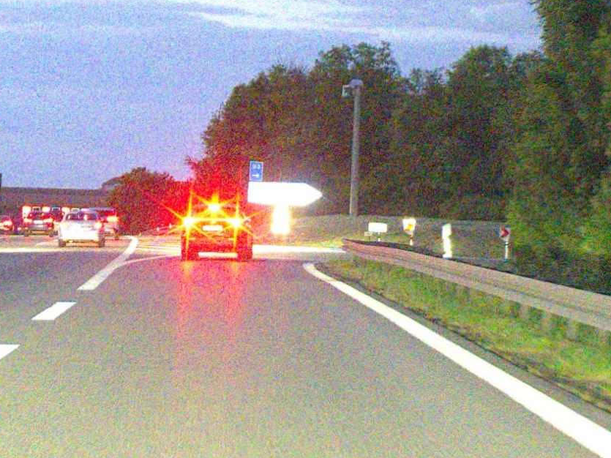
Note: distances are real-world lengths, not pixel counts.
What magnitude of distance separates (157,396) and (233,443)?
3.50 m

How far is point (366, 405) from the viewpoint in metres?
18.5

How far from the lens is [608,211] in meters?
43.4

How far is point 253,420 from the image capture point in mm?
17466

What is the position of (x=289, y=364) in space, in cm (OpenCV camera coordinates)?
(-15, 125, 2322)

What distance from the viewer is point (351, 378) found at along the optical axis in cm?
2168

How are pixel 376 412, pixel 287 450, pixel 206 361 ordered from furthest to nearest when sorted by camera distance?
pixel 206 361 > pixel 376 412 > pixel 287 450

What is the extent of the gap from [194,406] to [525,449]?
3.67 meters

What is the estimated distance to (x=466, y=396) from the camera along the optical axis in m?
19.3

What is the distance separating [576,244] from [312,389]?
25.0 metres

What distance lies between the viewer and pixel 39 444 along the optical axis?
15.6 meters

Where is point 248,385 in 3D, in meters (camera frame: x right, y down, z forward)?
(-0.47, 1.28, 20.67)

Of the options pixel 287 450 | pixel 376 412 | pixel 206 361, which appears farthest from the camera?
pixel 206 361

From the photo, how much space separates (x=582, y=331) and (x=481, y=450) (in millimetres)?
12733

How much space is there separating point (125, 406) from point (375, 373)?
14.3 feet

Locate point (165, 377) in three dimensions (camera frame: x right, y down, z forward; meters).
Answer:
(-1.21, 1.27, 21.67)

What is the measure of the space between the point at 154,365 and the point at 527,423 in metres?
6.64

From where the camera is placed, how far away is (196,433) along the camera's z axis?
53.7 ft

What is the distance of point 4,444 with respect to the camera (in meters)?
15.6

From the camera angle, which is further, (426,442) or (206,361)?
(206,361)

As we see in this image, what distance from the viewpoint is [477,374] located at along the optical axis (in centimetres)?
2211

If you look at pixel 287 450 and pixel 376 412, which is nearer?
pixel 287 450
